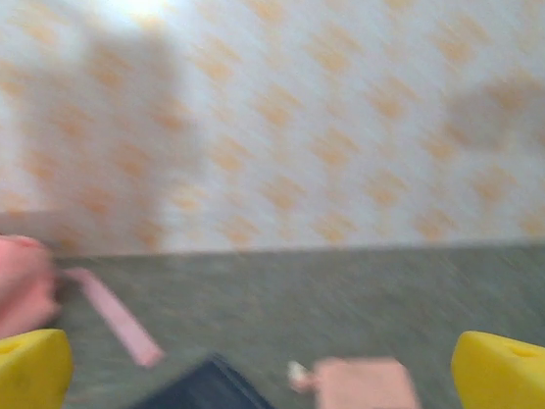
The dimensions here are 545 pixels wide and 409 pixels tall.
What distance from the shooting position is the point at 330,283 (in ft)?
1.69

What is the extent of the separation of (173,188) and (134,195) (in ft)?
0.20

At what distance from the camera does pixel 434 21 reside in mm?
435

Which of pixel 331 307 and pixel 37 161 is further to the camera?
pixel 37 161

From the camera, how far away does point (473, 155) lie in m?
0.51

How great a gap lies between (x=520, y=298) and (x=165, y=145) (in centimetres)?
49.4

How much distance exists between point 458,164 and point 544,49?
6.15 inches

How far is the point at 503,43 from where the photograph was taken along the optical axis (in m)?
0.44

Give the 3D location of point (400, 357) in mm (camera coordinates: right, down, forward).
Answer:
(135, 162, 407)

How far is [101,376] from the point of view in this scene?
412 mm

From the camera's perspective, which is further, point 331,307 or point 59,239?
point 59,239

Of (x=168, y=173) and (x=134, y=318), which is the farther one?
(x=168, y=173)

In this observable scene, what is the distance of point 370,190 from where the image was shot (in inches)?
21.30

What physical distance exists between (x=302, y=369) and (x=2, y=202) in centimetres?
52.8

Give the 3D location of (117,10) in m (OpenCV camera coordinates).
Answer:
(-0.186, -0.233, 0.451)

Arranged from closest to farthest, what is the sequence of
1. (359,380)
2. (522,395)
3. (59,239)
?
(522,395) → (359,380) → (59,239)

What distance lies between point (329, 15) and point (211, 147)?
22.2 centimetres

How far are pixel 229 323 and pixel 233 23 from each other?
0.36 metres

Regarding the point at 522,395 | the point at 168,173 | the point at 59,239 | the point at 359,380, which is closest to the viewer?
the point at 522,395

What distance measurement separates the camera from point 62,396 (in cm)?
8.9

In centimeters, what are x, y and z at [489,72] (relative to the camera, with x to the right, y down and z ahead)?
(25.7, -15.7, 45.7)

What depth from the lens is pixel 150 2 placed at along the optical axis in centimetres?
44.4

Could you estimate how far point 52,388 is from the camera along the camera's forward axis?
0.09 meters
